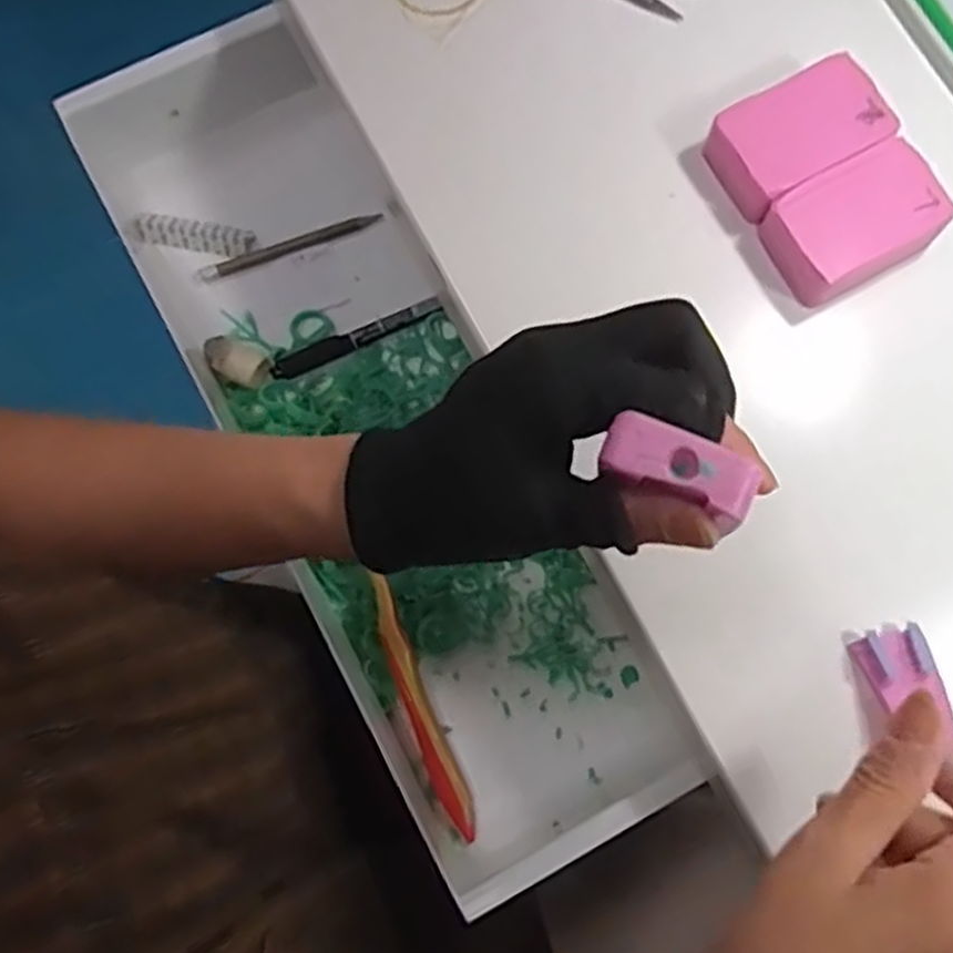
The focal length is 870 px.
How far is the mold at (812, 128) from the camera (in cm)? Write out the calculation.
Endpoints: (718, 181), (871, 79)
Physical size ≈ 8.2 cm
Size in pixels = √((871 − 718)² + (181 − 79)²) = 184 px
Depth = focal length × physical size ÷ size in pixels = 870 × 8.2 ÷ 184 = 38.8 cm
